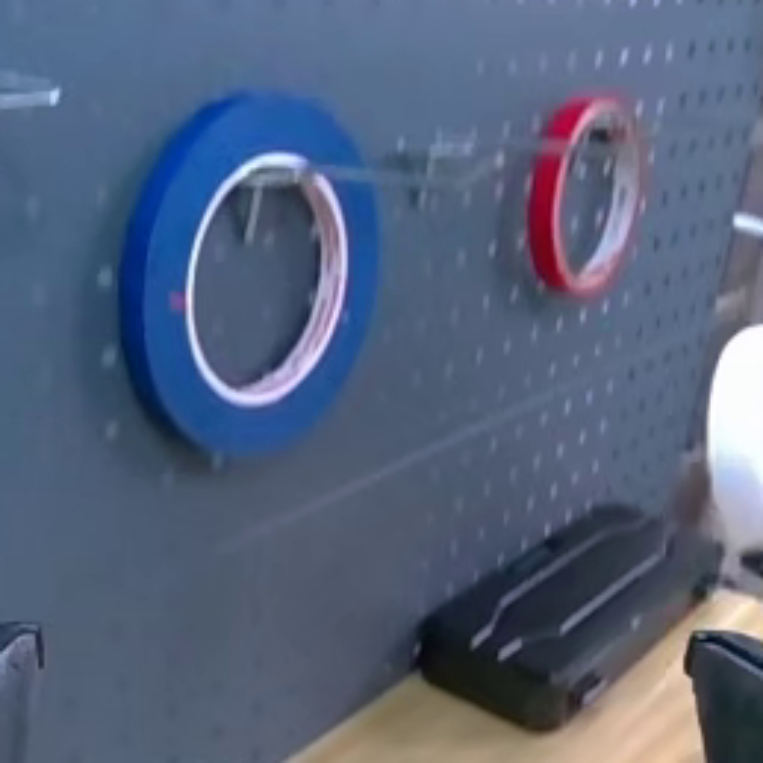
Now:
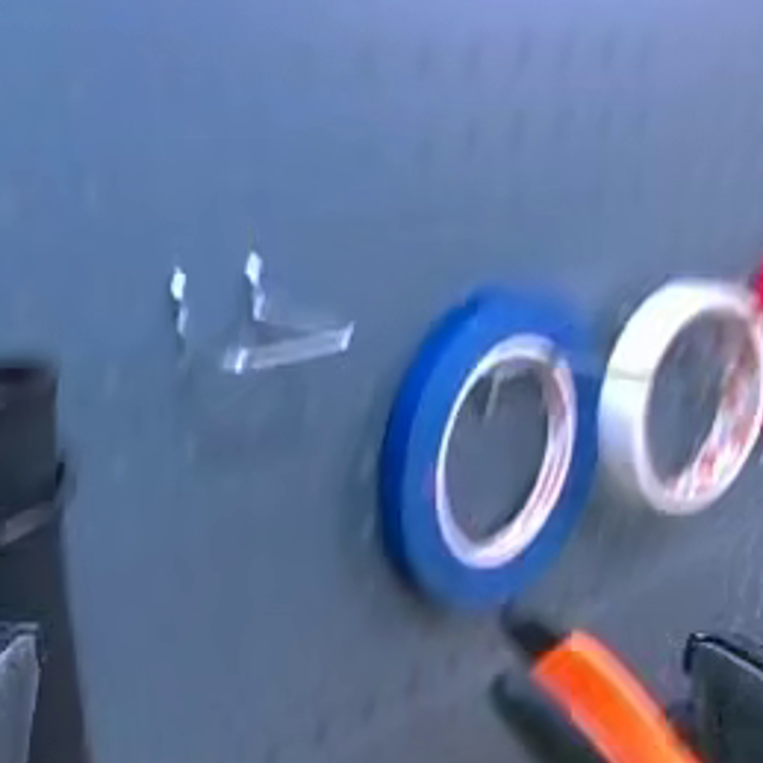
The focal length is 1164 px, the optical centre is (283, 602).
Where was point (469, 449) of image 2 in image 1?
[228, 275]
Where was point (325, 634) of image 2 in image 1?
[61, 475]
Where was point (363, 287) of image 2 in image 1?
[91, 65]
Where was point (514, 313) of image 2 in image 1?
[272, 120]
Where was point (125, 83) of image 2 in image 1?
out of view
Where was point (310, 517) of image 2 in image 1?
[36, 334]
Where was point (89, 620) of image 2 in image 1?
out of view
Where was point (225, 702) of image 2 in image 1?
out of view
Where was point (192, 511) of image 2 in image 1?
out of view
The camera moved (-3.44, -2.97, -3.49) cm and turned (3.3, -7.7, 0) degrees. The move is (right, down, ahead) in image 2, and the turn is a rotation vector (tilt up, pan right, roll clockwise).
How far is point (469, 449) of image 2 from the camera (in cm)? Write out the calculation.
In image 1: (228, 275)
Lens distortion: small
Corrected for the turn = (228, 275) rotated by (-3.3, 7.7, 0) degrees = (384, 346)
Shift in y = 346 - 449 = -103 px
Pixels from centre = 346 - 602 = -256 px
Depth = (focal length * move down - pixels from centre * move ahead) / shift = (1164 * (-2.97) - (-256) * (-3.49)) / (-103) = (-3457.08 - 893.44) / (-103) = -4350.52 / (-103) = 42.2 cm
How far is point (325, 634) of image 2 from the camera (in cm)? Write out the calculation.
In image 1: (61, 475)
Lens distortion: small
Corrected for the turn = (61, 475) rotated by (-3.3, 7.7, 0) degrees = (221, 544)
Shift in x = 221 - 325 = -104 px
Pixels from centre = 221 - 283 = -62 px
Depth = (focal length * move right - pixels from centre * move ahead) / shift = (1164 * (-3.44) - (-62) * (-3.49)) / (-104) = (-4004.16 - 216.38) / (-104) = -4220.54 / (-104) = 40.6 cm
